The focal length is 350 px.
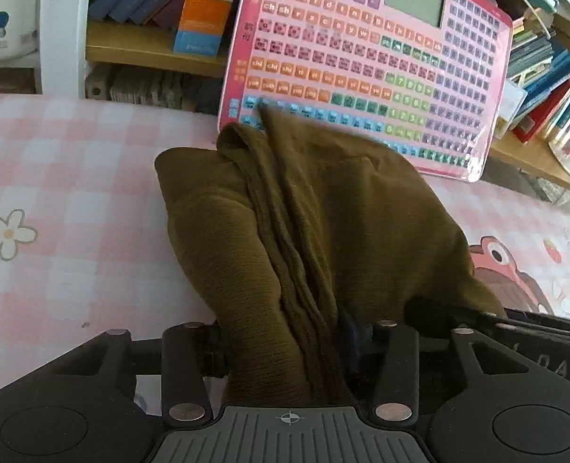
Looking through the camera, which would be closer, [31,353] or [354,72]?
[31,353]

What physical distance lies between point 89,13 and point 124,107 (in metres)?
0.131

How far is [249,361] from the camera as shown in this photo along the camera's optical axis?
0.112 m

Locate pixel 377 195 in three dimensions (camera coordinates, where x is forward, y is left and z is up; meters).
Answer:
(0.174, -0.047, 0.018)

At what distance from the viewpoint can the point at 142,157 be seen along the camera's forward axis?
0.767 ft

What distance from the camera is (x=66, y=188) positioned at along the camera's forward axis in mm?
195

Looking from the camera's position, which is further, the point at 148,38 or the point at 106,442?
the point at 148,38

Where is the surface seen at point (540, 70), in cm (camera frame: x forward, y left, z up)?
(37.4, -37.1, 23.2)

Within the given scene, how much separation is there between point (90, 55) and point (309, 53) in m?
0.195

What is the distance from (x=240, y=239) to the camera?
0.417ft

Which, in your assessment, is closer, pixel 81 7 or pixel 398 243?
pixel 398 243

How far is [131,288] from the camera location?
17.1cm

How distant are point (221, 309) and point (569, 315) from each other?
37.3 centimetres

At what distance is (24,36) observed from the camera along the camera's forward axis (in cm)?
25.0

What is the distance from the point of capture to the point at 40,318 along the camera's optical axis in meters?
0.141

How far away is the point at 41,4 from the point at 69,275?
0.716 ft

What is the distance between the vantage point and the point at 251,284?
0.119 meters

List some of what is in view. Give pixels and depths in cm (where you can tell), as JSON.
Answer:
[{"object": "green-lidded tub", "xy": [8, 11]}, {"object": "pink checked table mat", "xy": [31, 191], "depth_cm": 18.4}, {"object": "folded olive-brown ribbed garment", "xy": [328, 228], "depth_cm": 16.8}, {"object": "bookshelf", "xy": [134, 45], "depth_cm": 26.5}, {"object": "pink keyboard toy", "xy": [375, 45], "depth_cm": 26.9}]
